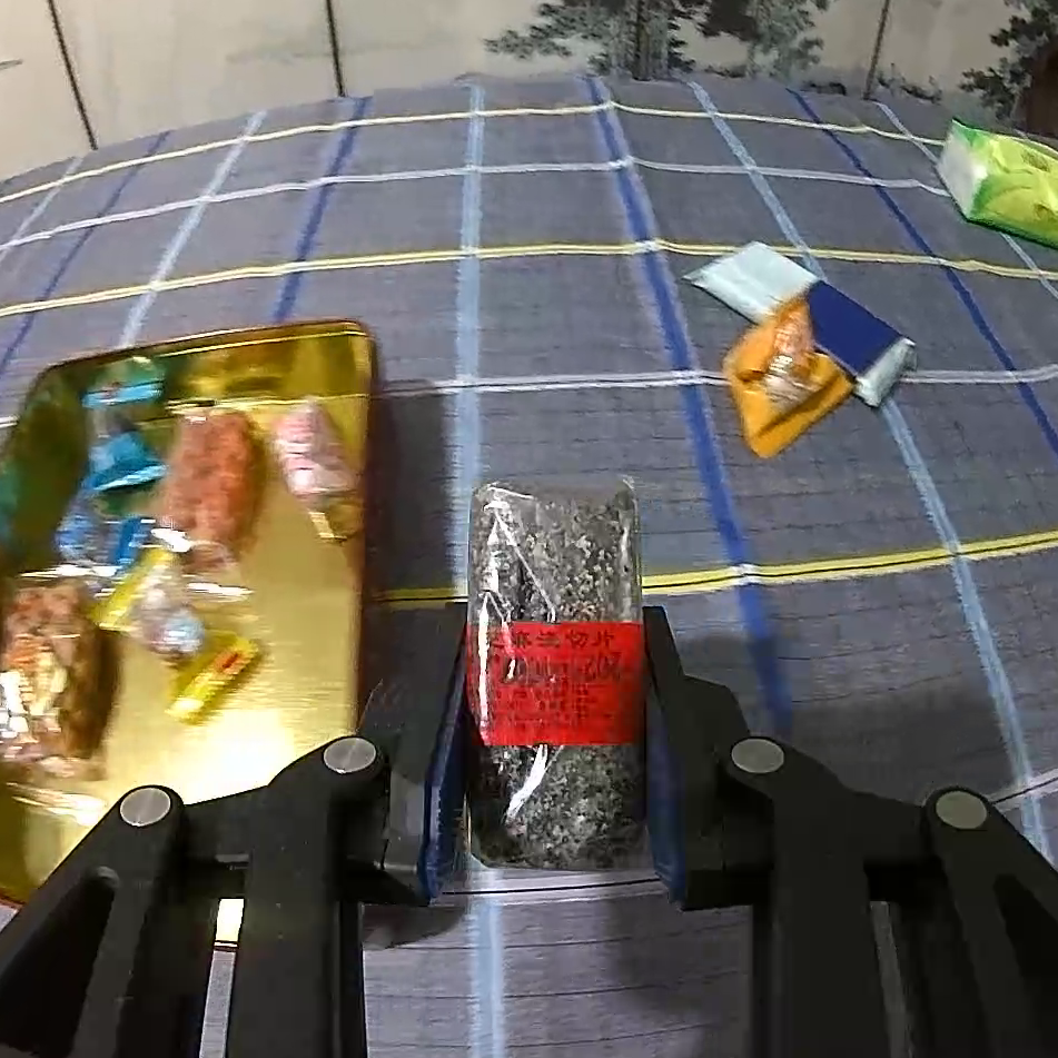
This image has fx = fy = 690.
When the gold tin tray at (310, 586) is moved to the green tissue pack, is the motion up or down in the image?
Up
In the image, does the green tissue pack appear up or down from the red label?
Up
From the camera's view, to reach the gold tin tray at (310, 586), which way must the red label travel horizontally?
Left
